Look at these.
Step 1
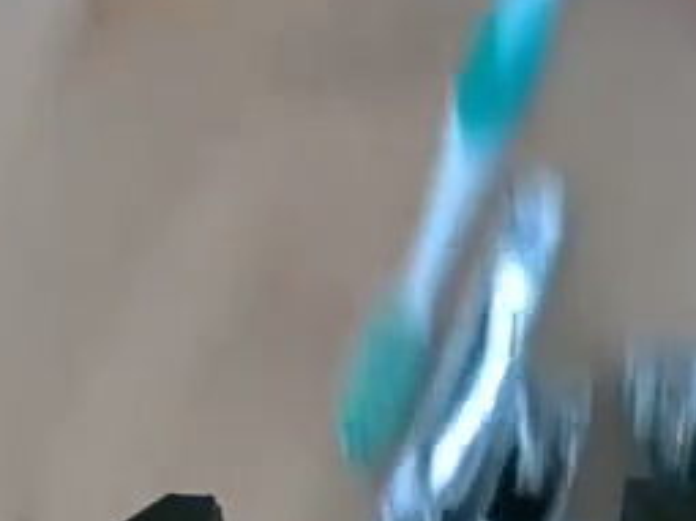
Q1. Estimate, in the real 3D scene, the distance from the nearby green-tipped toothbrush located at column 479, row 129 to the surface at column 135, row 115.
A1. about 3.0in

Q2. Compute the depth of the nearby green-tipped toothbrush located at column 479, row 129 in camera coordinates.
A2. about 6.7in

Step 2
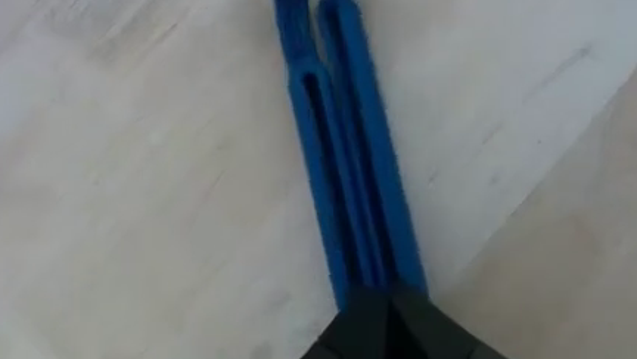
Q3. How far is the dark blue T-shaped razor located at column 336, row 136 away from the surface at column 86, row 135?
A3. about 2.7in

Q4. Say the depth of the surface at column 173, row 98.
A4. about 5.0in

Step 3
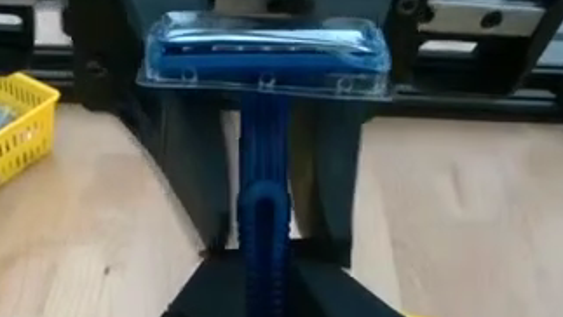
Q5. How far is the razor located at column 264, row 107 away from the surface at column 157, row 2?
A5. about 1.6in

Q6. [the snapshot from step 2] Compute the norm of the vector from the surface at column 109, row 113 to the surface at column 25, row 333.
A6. about 2.5in

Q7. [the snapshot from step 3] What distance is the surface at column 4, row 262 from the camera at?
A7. about 14.7in

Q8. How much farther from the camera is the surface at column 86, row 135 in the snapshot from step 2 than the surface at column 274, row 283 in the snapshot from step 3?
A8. 1.4in

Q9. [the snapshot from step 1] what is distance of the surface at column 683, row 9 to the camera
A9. about 7.0in

